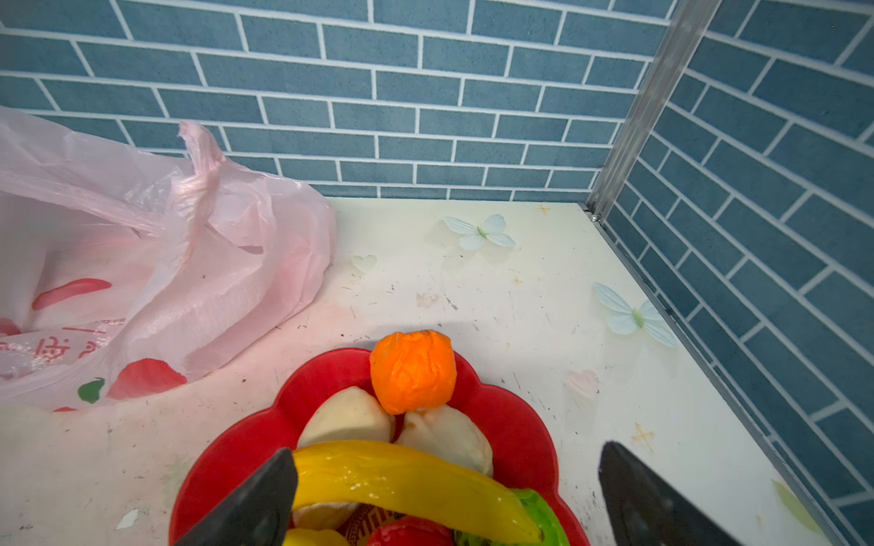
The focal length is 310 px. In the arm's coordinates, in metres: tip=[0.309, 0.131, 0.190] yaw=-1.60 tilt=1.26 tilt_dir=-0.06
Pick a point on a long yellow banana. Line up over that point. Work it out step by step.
Long yellow banana: pixel (389, 476)
Spot straight below the gripper: (426, 523)
Gap right in the picture ≈ -0.021 m
Gap up in the picture ≈ 0.018 m
Picture right, in the arm's axes = (cos(yaw), sin(yaw)) = (cos(-1.60), sin(-1.60)) = (-0.029, -1.000)
Picture up, in the arm's axes = (-sin(yaw), cos(yaw)) = (1.000, -0.029)
Move = gap right × picture right + gap up × picture up = -0.021 × (-0.029, -1.000) + 0.018 × (1.000, -0.029) = (0.019, 0.020) m
Goal = tip + move = (0.309, 0.131) + (0.019, 0.020) = (0.328, 0.151) m
Length of the move = √(0.019² + 0.020²) = 0.028 m
Lined up already (within 0.02 m)? 0.028 ≥ 0.02, so no
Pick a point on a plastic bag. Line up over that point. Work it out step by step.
Plastic bag: pixel (177, 247)
Spot straight below the gripper: (426, 523)
Gap right in the picture ≈ -0.166 m
Gap up in the picture ≈ 0.125 m
Picture right, in the arm's axes = (cos(yaw), sin(yaw)) = (cos(-1.60), sin(-1.60)) = (-0.029, -1.000)
Picture up, in the arm's axes = (-sin(yaw), cos(yaw)) = (1.000, -0.029)
Move = gap right × picture right + gap up × picture up = -0.166 × (-0.029, -1.000) + 0.125 × (1.000, -0.029) = (0.130, 0.162) m
Goal = tip + move = (0.309, 0.131) + (0.130, 0.162) = (0.439, 0.293) m
Length of the move = √(0.130² + 0.162²) = 0.208 m
Lined up already (within 0.02 m)? 0.208 ≥ 0.02, so no
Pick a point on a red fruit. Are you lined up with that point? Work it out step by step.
Red fruit: pixel (147, 376)
Spot straight below the gripper: (426, 523)
Gap right in the picture ≈ -0.220 m
Gap up in the picture ≈ 0.095 m
Picture right, in the arm's axes = (cos(yaw), sin(yaw)) = (cos(-1.60), sin(-1.60)) = (-0.029, -1.000)
Picture up, in the arm's axes = (-sin(yaw), cos(yaw)) = (1.000, -0.029)
Move = gap right × picture right + gap up × picture up = -0.220 × (-0.029, -1.000) + 0.095 × (1.000, -0.029) = (0.101, 0.217) m
Goal = tip + move = (0.309, 0.131) + (0.101, 0.217) = (0.410, 0.348) m
Length of the move = √(0.101² + 0.217²) = 0.239 m
Lined up (within 0.02 m)? 0.239 ≥ 0.02, so no
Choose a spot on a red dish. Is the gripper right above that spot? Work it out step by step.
Red dish: pixel (505, 417)
Spot straight below the gripper: (426, 523)
Gap right in the picture ≈ 0.066 m
Gap up in the picture ≈ 0.075 m
Picture right, in the arm's axes = (cos(yaw), sin(yaw)) = (cos(-1.60), sin(-1.60)) = (-0.029, -1.000)
Picture up, in the arm's axes = (-sin(yaw), cos(yaw)) = (1.000, -0.029)
Move = gap right × picture right + gap up × picture up = 0.066 × (-0.029, -1.000) + 0.075 × (1.000, -0.029) = (0.073, -0.068) m
Goal = tip + move = (0.309, 0.131) + (0.073, -0.068) = (0.382, 0.063) m
Length of the move = √(0.073² + (-0.068)²) = 0.100 m
Lined up (within 0.02 m)? 0.100 ≥ 0.02, so no
